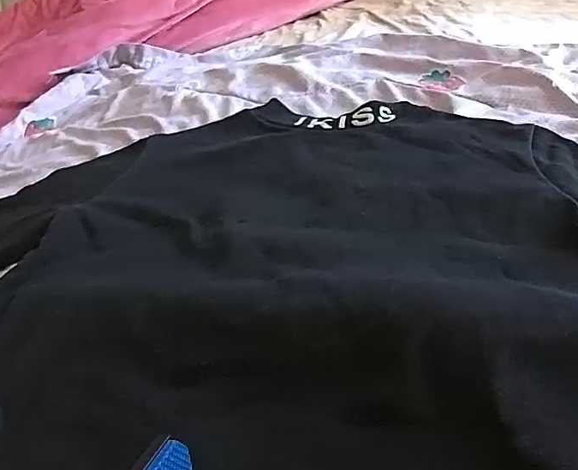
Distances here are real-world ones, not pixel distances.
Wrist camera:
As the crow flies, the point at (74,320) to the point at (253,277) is 11.2 cm.
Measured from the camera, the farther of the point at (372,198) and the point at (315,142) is the point at (315,142).
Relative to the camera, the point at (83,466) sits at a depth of 22.5 cm.
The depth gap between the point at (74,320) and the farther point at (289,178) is 12.0 cm.
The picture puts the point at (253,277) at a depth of 30.5 cm.
